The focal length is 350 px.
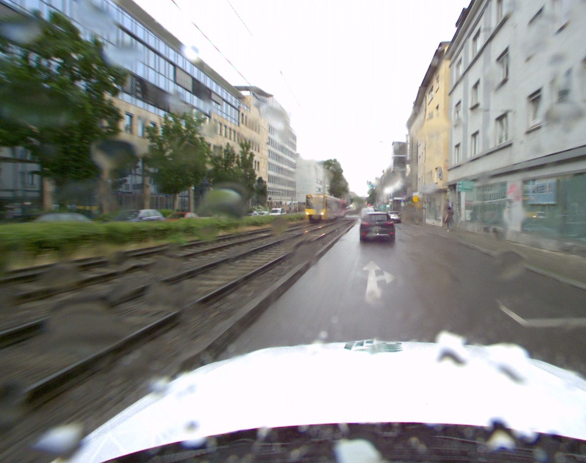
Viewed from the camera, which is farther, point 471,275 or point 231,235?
point 231,235

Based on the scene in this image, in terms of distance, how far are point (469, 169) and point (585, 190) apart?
12463 mm

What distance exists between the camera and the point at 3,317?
6237mm

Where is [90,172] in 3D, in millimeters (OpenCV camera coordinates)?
(-11011, -3385, 22678)

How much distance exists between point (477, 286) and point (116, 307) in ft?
21.6

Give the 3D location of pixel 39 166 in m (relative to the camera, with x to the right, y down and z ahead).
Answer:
(-12.61, -3.41, 21.23)

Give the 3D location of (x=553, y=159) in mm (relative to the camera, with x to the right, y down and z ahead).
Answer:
(8439, -2287, 9797)

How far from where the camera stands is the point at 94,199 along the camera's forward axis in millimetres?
30342

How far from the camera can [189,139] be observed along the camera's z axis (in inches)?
1323

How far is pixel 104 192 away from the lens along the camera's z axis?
30.4 m

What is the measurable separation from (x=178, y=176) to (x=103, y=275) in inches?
983

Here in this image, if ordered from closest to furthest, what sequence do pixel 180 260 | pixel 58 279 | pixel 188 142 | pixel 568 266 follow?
1. pixel 568 266
2. pixel 58 279
3. pixel 180 260
4. pixel 188 142

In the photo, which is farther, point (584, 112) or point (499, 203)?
point (499, 203)

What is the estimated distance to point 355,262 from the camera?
10397 millimetres

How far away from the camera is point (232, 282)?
337 inches

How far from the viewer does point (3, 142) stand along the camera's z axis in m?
22.9

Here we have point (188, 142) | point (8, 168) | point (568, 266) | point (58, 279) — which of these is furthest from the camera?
point (188, 142)

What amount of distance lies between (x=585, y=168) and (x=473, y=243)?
18.5 feet

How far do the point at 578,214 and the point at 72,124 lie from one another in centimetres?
2256

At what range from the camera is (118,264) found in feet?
37.9

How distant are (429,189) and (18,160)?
28.1m

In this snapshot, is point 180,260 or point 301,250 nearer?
point 180,260

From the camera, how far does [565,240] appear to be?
9.50 metres
